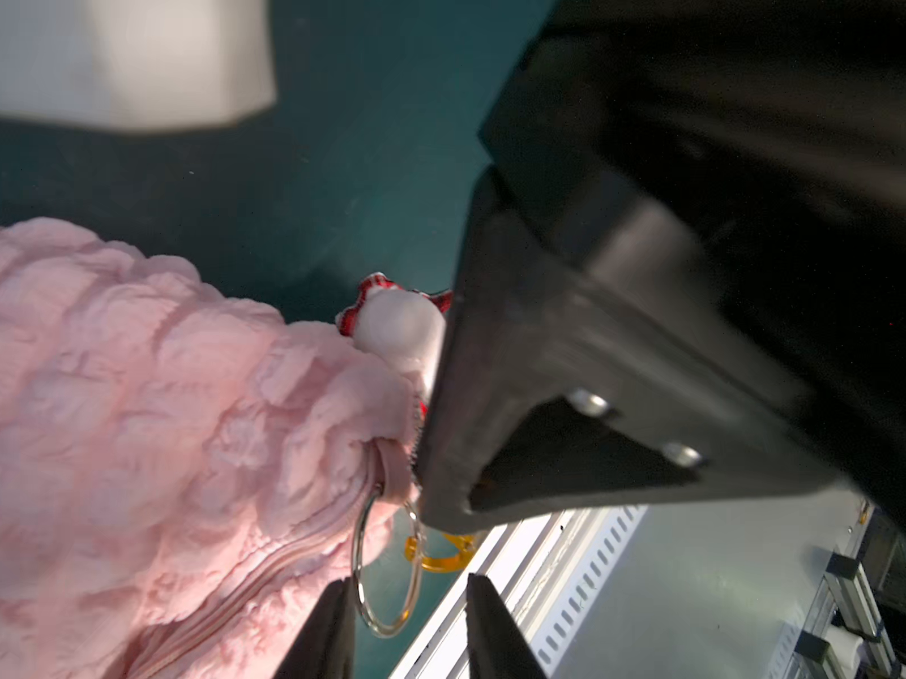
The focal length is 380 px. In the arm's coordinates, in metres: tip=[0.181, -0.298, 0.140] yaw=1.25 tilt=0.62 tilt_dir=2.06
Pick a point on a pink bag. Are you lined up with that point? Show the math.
Pink bag: pixel (137, 448)
Spot straight below the gripper: (413, 575)
Offset right in the picture ≈ -0.063 m
Offset up in the picture ≈ 0.028 m
Picture right, in the arm's axes = (cos(yaw), sin(yaw)) = (cos(1.25), sin(1.25)) = (0.315, 0.949)
Picture up, in the arm's axes = (-sin(yaw), cos(yaw)) = (-0.949, 0.315)
Move = offset right × picture right + offset up × picture up = -0.063 × (0.315, 0.949) + 0.028 × (-0.949, 0.315) = (-0.046, -0.051) m
New position = tip + move = (0.181, -0.298) + (-0.046, -0.051) = (0.135, -0.349) m
Length of the move = √((-0.046)² + (-0.051)²) = 0.069 m
Lined up (within 0.02 m)? 0.069 ≥ 0.02, so no
